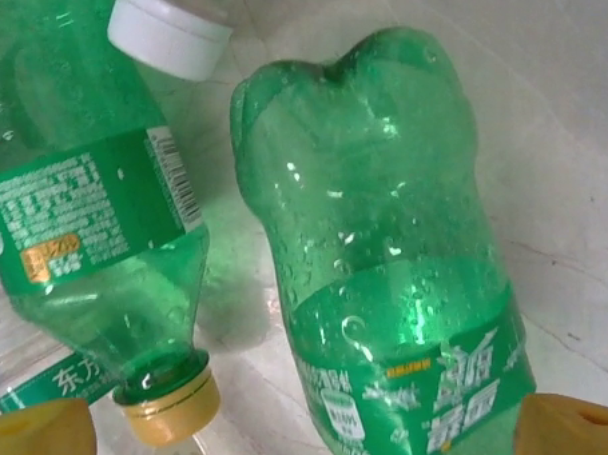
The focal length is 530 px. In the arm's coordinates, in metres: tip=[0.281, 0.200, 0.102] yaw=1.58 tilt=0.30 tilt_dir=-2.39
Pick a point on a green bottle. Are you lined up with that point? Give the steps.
Green bottle: at (357, 147)
Where the gripper would land: (330, 349)
Error right in the image ~ 0.004 m
Error up in the image ~ 0.045 m
Image right, in the arm's axes = (cos(yaw), sin(yaw)) = (cos(1.58), sin(1.58)) = (-0.009, 1.000)
Image up, in the arm's axes = (-sin(yaw), cos(yaw)) = (-1.000, -0.009)
Move = error right * image right + error up * image up = 0.004 * (-0.009, 1.000) + 0.045 * (-1.000, -0.009) = (-0.045, 0.004) m
New position = tip + move = (0.281, 0.200) + (-0.045, 0.004) = (0.236, 0.204) m
Length of the move = sqrt((-0.045)**2 + 0.004**2) = 0.045 m
Lined up (within 0.02 m)? 0.045 >= 0.02, so no
